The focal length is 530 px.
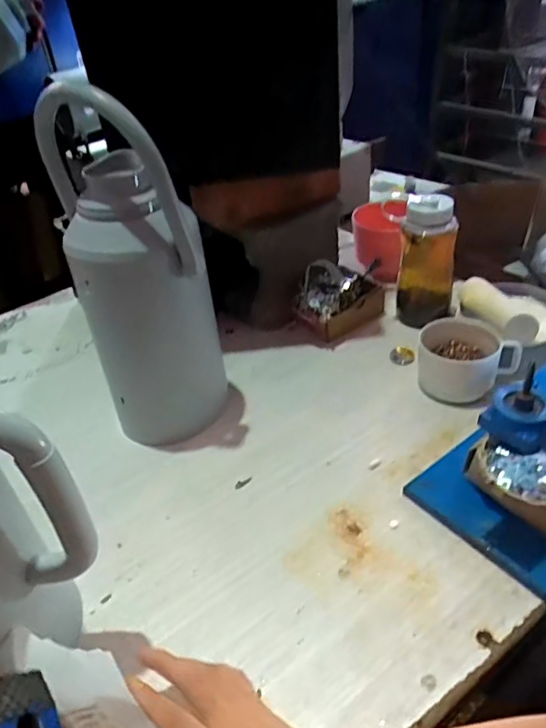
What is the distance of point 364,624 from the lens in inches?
19.87

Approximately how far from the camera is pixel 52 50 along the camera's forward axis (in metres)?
1.567

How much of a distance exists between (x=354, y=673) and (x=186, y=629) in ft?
0.543

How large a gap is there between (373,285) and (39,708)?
30.47 inches

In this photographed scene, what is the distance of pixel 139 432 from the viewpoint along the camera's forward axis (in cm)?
71.4

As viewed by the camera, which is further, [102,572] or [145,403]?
[145,403]

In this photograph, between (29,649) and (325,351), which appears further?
(325,351)

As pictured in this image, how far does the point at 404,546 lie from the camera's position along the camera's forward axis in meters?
0.575

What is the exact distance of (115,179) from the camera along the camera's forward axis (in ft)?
1.816

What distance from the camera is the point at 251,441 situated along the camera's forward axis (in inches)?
28.53

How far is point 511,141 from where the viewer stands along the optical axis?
82.94 inches

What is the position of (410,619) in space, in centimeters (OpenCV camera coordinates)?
(13.1, 24.4, 50.6)

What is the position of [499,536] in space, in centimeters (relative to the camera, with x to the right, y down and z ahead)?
(23.9, 18.3, 56.0)

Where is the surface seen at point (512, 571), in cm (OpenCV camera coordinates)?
(24.0, 20.8, 53.0)

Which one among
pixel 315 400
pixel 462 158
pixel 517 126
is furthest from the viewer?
pixel 462 158

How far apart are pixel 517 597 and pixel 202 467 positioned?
1.266ft

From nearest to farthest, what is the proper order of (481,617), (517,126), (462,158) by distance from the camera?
1. (481,617)
2. (517,126)
3. (462,158)

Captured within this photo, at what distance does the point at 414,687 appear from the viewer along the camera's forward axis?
1.497 ft

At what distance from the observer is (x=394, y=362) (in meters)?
0.839

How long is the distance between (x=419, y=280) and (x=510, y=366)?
9.77 inches

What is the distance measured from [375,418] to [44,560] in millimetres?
462

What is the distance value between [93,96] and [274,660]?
0.549 meters
